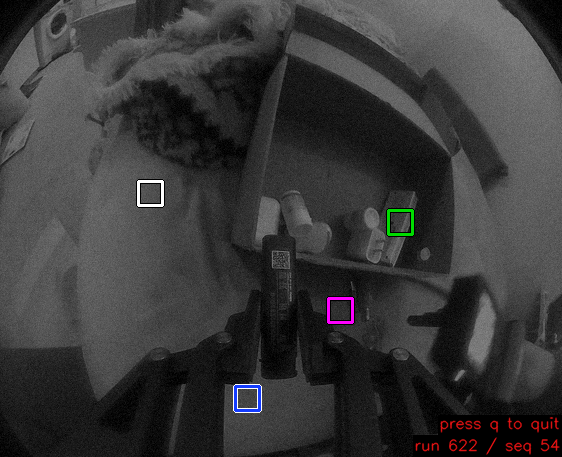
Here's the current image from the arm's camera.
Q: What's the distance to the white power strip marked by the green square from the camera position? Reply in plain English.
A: The camera sees the white power strip marked by the green square at a depth of 27.0 centimetres.
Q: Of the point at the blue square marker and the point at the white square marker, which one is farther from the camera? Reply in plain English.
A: Of the point at the white square marker and the point at the blue square marker, the one farther from the camera is the point at the white square marker.
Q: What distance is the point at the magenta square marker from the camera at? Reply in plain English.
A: The point at the magenta square marker is at a depth of 24.9 centimetres.
